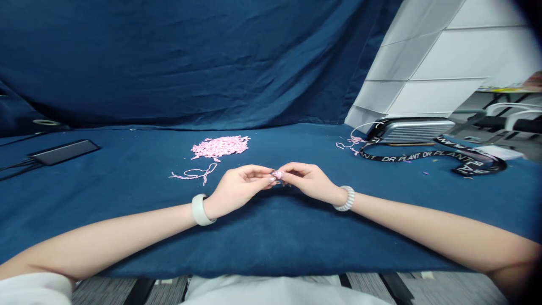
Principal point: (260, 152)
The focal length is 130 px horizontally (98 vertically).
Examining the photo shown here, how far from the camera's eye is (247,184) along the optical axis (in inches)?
8.30

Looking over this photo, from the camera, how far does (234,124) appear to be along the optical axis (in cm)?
66.1

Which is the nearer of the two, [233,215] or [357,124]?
[233,215]

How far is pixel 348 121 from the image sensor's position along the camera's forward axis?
69.9cm

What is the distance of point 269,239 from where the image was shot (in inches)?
8.29

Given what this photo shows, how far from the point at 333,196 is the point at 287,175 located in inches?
3.26

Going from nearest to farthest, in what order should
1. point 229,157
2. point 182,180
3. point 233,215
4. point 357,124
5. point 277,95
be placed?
point 233,215 → point 182,180 → point 229,157 → point 277,95 → point 357,124

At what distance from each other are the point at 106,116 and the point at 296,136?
100.0 centimetres

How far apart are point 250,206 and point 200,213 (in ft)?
0.35

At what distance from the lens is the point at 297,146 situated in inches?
19.55

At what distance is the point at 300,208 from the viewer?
0.26 metres

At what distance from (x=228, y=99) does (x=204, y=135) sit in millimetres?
236

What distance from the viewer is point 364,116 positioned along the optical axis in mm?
577

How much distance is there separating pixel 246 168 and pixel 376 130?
0.51m

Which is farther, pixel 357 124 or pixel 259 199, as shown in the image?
pixel 357 124

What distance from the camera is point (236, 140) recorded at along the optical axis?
1.652 feet

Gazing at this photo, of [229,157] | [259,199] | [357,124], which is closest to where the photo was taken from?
[259,199]

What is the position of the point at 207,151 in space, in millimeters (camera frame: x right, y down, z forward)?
(-182, -4, 460)

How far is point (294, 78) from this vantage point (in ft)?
1.73

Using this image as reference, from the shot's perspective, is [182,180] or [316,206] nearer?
[316,206]

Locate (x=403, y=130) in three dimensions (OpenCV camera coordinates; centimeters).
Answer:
(46.2, -9.2, 43.0)

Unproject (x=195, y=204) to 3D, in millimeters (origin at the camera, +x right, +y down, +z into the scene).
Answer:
(-93, 100, 191)

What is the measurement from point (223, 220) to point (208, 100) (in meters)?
0.61
